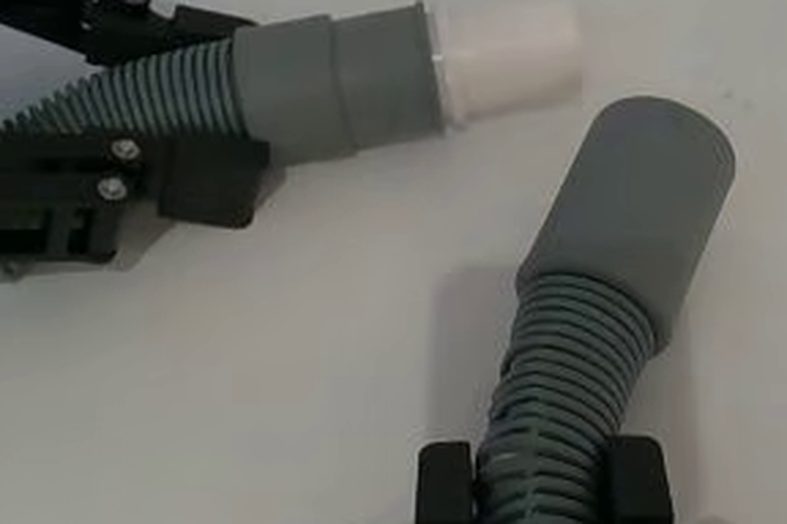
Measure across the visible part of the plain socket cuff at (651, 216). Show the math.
Physical span ≈ 2.6 cm
Endpoints: (566, 175), (706, 243)
Span in the image = √((706 − 566)² + (243 − 175)²) = 156 px
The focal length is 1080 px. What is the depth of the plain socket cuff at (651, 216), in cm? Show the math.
Distance from the camera = focal length × physical span ÷ span in the image = 1080 × 2.6 ÷ 156 = 18.0 cm
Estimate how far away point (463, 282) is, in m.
0.193
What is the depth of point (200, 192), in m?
0.192
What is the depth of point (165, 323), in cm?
19.8
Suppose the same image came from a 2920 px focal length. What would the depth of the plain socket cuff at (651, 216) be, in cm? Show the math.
Distance from the camera = focal length × physical span ÷ span in the image = 2920 × 2.6 ÷ 156 = 48.7 cm
